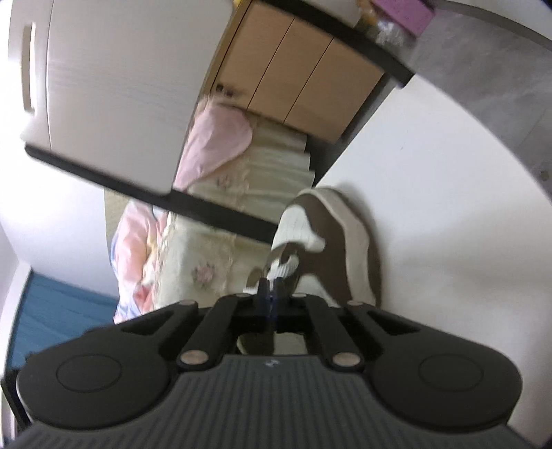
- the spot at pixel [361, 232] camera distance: 21.4 cm.
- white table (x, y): [431, 214]
